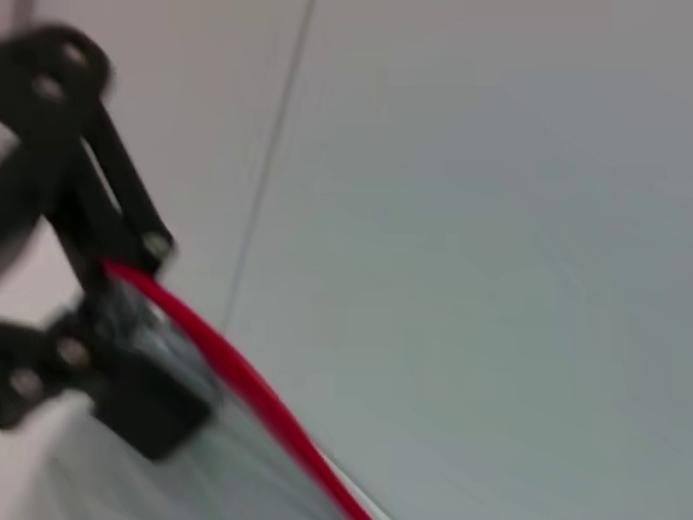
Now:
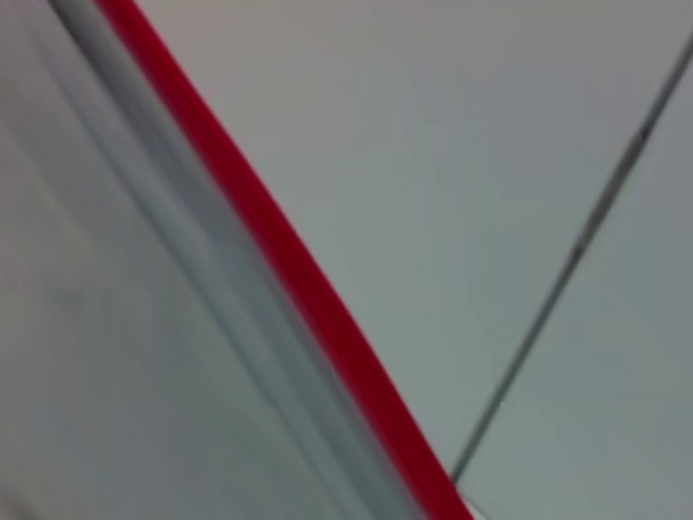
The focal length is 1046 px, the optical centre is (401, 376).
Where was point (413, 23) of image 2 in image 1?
[615, 341]
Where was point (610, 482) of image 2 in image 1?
out of view
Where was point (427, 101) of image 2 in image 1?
[631, 409]
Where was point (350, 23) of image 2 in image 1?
[555, 338]
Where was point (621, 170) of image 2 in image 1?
out of view
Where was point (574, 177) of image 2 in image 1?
out of view
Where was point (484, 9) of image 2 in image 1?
[684, 332]
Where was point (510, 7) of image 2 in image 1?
out of view
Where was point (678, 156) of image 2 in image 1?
out of view
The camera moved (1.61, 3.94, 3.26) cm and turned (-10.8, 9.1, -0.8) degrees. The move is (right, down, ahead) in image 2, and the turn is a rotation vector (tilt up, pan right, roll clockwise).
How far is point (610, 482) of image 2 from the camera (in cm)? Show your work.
Match in image 1: out of view, so can't triangulate
Depth ≈ 40.4 cm
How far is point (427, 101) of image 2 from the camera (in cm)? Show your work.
Match in image 1: (631, 409)
Lens distortion: small
With the camera's turn undone = (631, 409) rotated by (10.8, -9.1, 0.8) degrees = (463, 214)
Shift in y = 214 − 101 = 113 px
Pixels from centre = 214 − 376 = -162 px
Depth = (focal length × move down − pixels from centre × move ahead) / shift = (1046 × 3.94 − (-162) × 3.26) / 113 = (4121.24 − (-528.12)) / 113 = 4649.36 / 113 = 41.1 cm
